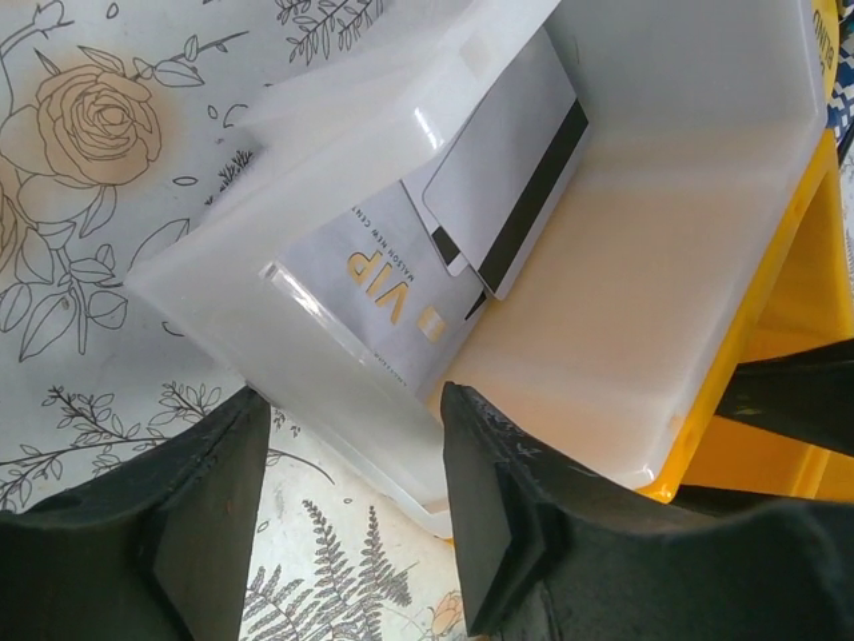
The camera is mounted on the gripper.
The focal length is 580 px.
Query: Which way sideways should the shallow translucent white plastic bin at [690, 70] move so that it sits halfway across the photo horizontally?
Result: Left
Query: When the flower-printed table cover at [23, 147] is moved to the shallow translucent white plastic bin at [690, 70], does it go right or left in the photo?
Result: Right
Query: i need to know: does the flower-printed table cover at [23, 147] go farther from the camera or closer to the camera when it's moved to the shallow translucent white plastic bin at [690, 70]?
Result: Farther
